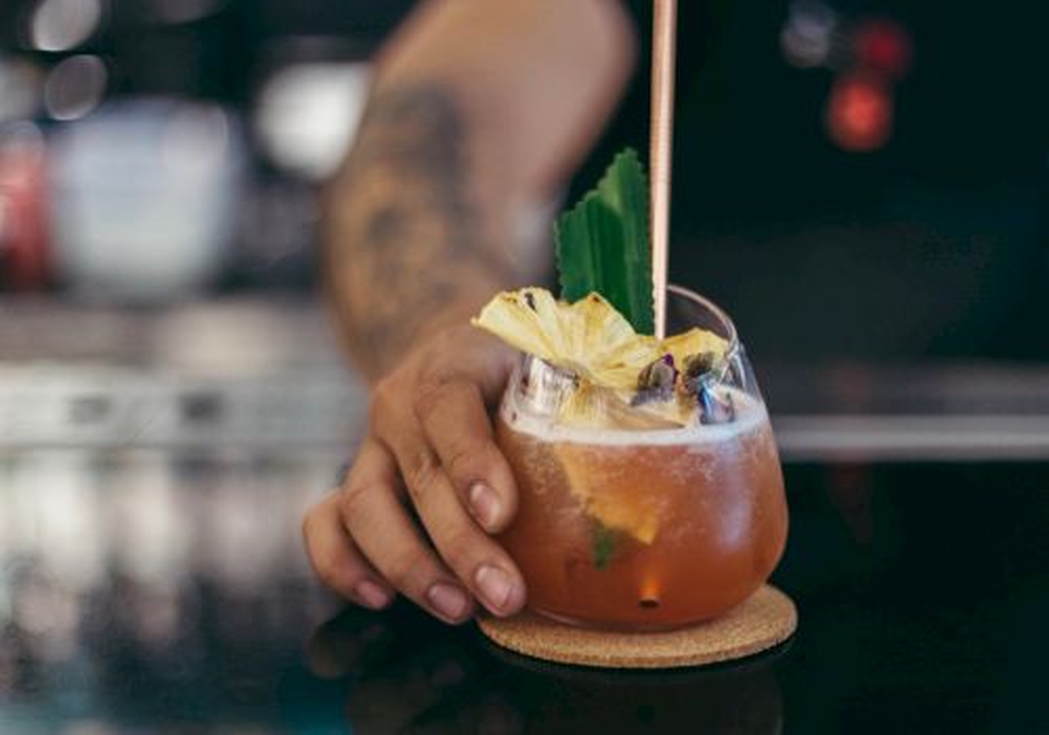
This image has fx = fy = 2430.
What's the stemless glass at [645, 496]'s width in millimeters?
90 mm.
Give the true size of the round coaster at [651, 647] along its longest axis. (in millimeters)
98 mm.
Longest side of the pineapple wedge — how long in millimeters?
77 mm.
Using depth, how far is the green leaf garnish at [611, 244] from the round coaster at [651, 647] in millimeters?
131 mm.
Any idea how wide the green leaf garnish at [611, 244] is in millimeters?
29 mm.
